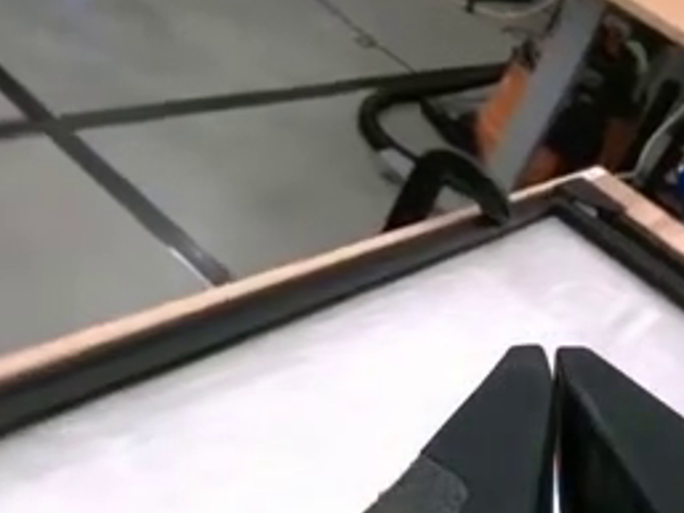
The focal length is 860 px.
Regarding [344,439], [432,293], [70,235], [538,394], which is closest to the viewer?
[538,394]

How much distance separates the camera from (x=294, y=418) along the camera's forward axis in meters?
0.480

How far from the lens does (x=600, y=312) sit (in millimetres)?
699

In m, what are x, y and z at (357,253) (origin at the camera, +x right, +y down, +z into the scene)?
(0.013, -0.002, 0.611)

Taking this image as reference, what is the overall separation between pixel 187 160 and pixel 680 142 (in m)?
1.537

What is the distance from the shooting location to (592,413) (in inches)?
3.26

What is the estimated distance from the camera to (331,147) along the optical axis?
9.132 ft

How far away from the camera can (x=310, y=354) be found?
1.724 ft

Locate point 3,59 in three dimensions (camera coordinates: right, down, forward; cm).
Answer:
(-90.3, -53.6, 247.8)

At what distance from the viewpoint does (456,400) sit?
543 mm

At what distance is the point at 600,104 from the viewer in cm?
268.5

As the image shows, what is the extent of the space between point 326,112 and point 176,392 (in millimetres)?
2574

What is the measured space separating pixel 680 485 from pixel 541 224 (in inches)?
29.55

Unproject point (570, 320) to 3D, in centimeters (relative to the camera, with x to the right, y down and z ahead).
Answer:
(18.4, 5.1, 67.2)

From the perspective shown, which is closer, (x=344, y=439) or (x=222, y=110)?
(x=344, y=439)

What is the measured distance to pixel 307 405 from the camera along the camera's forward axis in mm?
491

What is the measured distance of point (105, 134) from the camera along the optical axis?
2.354m

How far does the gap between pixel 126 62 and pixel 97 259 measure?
101.1 centimetres

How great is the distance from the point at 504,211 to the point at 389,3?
372.3cm

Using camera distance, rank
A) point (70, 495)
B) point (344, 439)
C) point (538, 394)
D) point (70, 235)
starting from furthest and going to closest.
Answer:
point (70, 235)
point (344, 439)
point (70, 495)
point (538, 394)

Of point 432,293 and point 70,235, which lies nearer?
point 432,293

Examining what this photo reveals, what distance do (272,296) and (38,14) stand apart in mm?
2533

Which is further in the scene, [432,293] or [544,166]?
[544,166]
